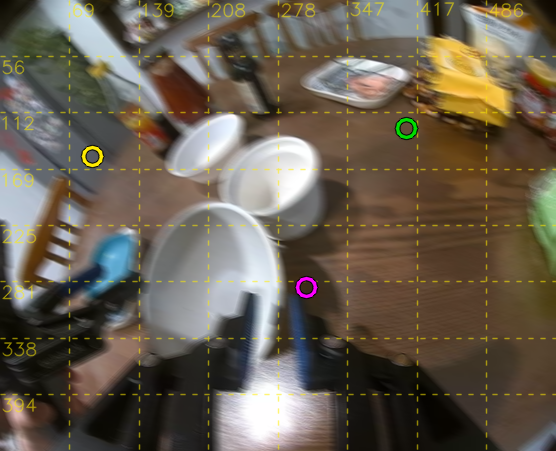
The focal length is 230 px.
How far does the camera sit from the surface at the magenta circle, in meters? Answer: 0.188
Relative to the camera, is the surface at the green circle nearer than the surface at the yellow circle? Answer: yes
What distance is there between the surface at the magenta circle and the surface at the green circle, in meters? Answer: 0.228
